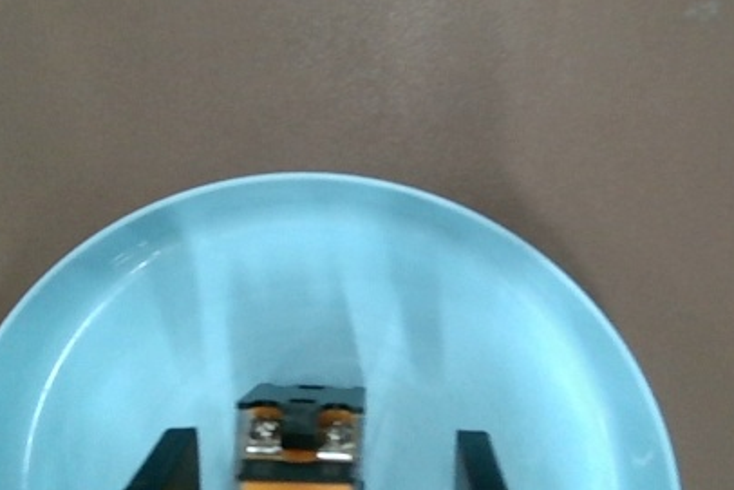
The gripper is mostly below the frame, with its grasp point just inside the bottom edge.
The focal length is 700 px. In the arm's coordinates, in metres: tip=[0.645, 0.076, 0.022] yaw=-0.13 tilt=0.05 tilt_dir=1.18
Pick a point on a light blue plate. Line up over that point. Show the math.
Light blue plate: pixel (232, 286)
Spot straight below the gripper: (325, 487)
Error right in the image ≈ -0.024 m
Error up in the image ≈ 0.045 m
Image right, in the arm's axes = (cos(yaw), sin(yaw)) = (cos(-0.13), sin(-0.13)) = (0.992, -0.130)
Image up, in the arm's axes = (-sin(yaw), cos(yaw)) = (0.130, 0.992)
Move = error right * image right + error up * image up = -0.024 * (0.992, -0.130) + 0.045 * (0.130, 0.992) = (-0.018, 0.048) m
Goal = tip + move = (0.645, 0.076) + (-0.018, 0.048) = (0.627, 0.124) m
Distance to move = sqrt((-0.018)^2 + 0.048^2) = 0.051 m
Lined up before moving (within 0.02 m)? 0.051 >= 0.02, so no
